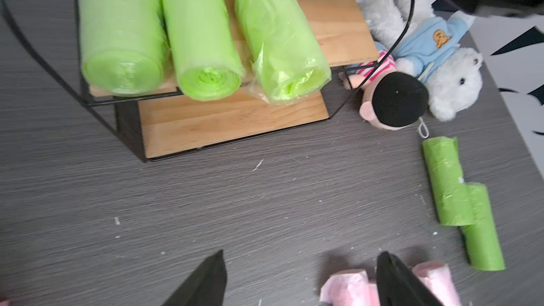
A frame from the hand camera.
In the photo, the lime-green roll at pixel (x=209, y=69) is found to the left of the gripper.
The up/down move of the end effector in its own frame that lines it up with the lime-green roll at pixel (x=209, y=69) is 56 mm up.
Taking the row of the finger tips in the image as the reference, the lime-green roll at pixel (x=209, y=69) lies above it.
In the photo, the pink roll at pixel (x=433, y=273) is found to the right of the gripper.
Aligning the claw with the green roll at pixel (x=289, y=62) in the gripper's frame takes 6 mm left and 57 mm up.
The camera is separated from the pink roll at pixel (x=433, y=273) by 339 mm.
